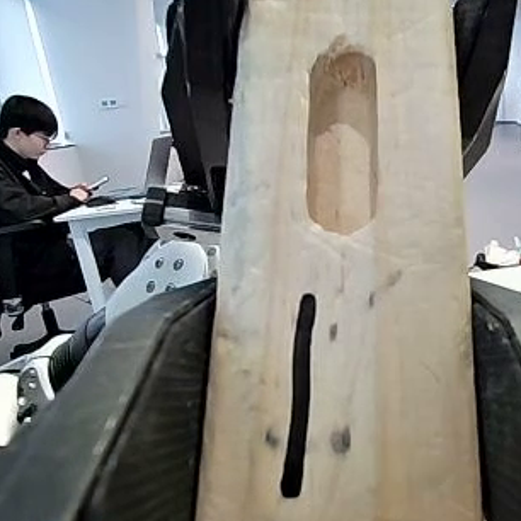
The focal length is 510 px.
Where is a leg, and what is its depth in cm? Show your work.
Pixel: (341, 341)
Edges: (222, 236), (465, 236)
Span in the image = 465 - 222 = 243 px
True span: about 4.0 cm
Depth = focal length * true span / span in the image = 510 * 4.0 / 243 = 8.4 cm
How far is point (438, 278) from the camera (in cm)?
8.0
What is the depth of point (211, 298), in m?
0.08
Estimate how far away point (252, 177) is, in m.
0.09
